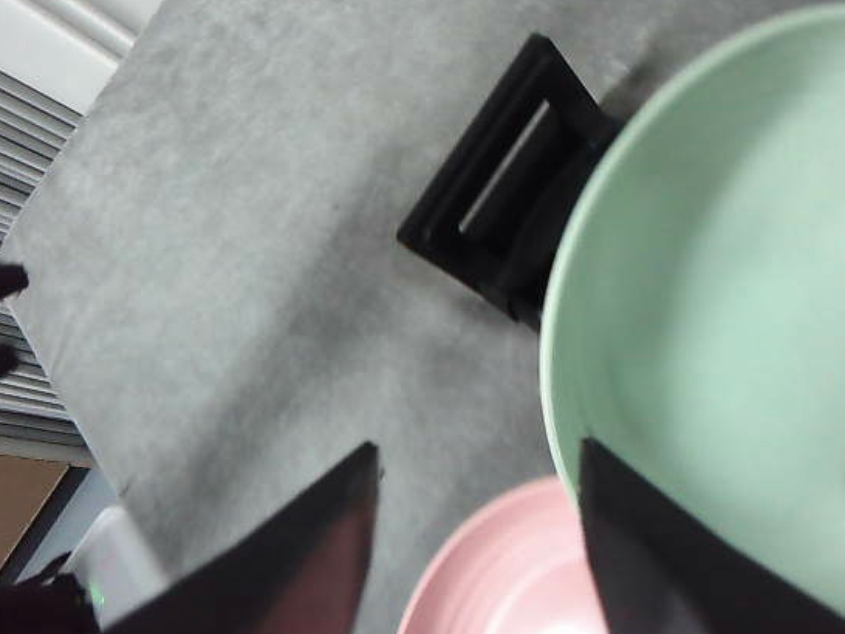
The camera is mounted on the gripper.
[request] Would you say the pink plate at 505,596 is left or right of the gripper?
[A] left
[B] right
[reply] [B] right
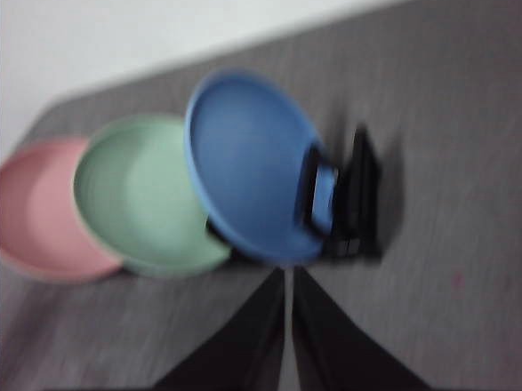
[request] Would you say the green plate at 136,203 is left or right of the gripper?
[A] right
[B] left
[reply] [B] left
